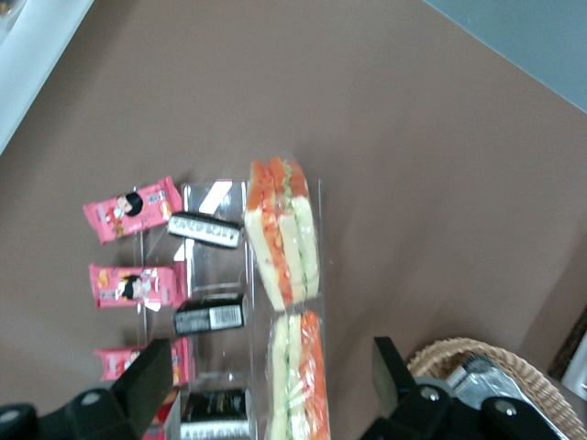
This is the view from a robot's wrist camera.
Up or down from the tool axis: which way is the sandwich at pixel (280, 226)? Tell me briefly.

You'd move up.

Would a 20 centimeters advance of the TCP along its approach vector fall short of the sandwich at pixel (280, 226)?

no

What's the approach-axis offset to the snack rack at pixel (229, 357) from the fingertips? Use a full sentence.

To be level with the snack rack at pixel (229, 357), the gripper must still advance 0.34 meters.

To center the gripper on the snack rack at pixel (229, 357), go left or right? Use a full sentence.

Relative to the gripper, the snack rack at pixel (229, 357) is on the left.

